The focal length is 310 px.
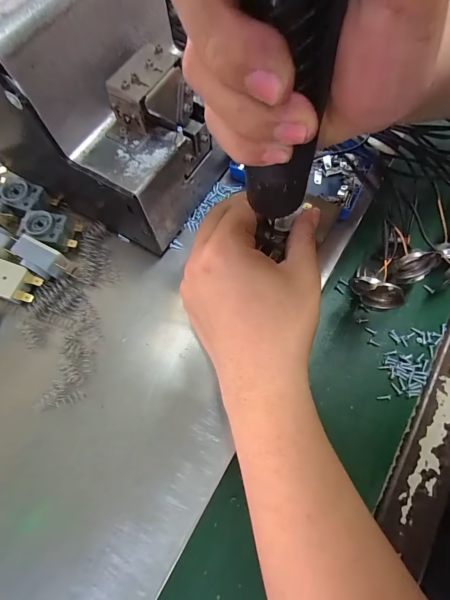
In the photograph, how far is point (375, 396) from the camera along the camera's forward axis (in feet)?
0.770

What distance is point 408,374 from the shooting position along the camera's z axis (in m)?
0.239

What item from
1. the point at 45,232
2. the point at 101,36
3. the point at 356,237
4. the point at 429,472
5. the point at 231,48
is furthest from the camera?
the point at 356,237

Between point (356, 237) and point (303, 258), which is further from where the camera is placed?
point (356, 237)

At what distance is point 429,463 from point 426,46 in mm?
243

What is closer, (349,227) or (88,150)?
(88,150)

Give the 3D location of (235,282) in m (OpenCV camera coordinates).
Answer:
(0.006, -0.010, 0.170)

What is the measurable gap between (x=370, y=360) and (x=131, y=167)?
22.4cm

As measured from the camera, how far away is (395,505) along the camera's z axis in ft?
0.689

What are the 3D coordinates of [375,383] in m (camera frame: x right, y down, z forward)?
(0.117, 0.065, 0.238)

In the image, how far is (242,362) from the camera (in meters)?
0.173

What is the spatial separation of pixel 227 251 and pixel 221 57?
91mm

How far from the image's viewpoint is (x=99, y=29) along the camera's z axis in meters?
0.171

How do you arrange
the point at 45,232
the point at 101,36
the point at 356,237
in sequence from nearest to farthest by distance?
the point at 101,36
the point at 45,232
the point at 356,237

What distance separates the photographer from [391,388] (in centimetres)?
23.6

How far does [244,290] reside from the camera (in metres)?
0.169

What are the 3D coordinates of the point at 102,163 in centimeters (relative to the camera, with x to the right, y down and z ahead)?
(-7.7, -8.6, 19.4)

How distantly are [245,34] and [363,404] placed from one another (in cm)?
23.6

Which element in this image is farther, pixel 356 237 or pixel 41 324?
pixel 356 237

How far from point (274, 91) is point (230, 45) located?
1.8 cm

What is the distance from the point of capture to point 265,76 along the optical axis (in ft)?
0.302

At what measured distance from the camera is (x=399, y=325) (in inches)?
9.95

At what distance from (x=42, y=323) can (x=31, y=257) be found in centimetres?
5.1
